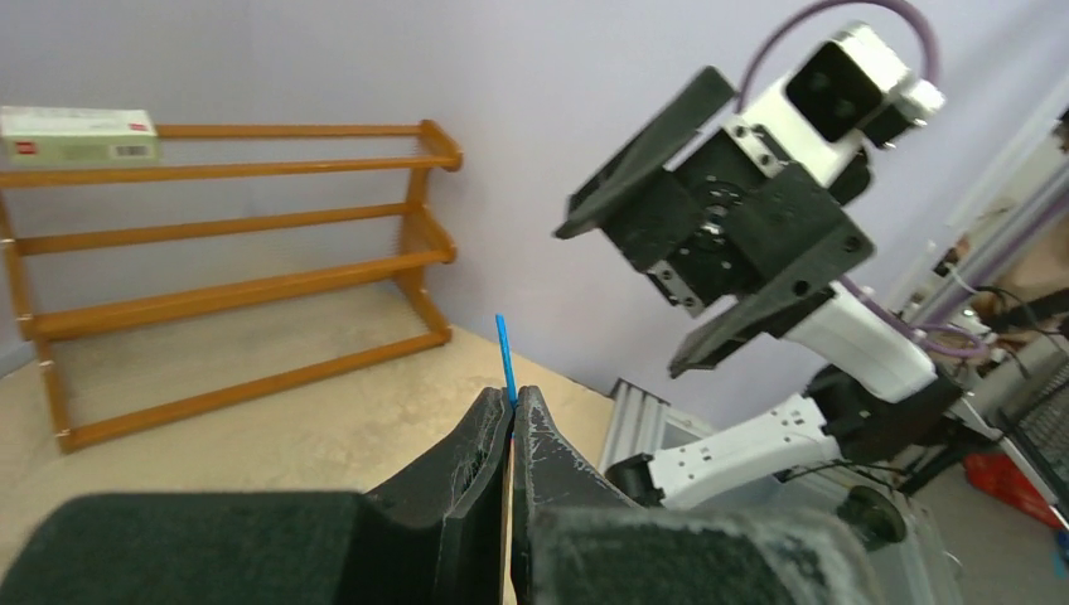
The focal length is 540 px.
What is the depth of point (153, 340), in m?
0.720
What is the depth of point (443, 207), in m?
0.880
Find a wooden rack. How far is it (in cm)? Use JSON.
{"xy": [429, 246], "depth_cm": 85.2}
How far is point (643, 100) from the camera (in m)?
0.710
